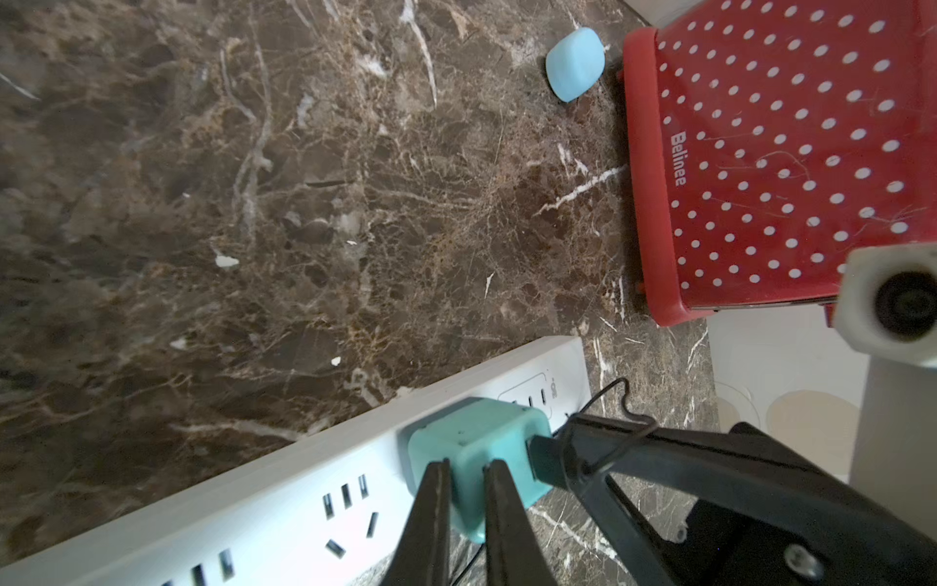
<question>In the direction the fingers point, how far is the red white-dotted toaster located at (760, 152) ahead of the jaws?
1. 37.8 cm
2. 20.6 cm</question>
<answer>2</answer>
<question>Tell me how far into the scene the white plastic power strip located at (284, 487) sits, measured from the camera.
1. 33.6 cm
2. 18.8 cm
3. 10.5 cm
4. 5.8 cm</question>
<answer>3</answer>
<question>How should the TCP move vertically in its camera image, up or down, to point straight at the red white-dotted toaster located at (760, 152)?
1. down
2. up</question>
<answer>2</answer>
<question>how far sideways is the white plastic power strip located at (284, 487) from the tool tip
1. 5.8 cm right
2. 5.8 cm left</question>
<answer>2</answer>
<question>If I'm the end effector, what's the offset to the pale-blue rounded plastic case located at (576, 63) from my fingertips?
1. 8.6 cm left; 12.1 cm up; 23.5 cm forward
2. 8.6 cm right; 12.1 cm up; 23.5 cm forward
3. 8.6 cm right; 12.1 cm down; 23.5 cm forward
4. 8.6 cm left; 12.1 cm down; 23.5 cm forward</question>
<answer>2</answer>
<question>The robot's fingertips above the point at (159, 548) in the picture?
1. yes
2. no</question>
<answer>1</answer>
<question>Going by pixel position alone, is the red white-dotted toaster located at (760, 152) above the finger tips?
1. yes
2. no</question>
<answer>1</answer>
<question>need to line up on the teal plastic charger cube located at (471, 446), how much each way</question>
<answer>0.2 cm right; 0.1 cm up.</answer>
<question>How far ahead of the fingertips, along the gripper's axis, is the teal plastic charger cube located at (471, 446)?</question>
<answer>0.9 cm.</answer>
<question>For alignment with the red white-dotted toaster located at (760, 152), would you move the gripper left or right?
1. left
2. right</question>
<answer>2</answer>
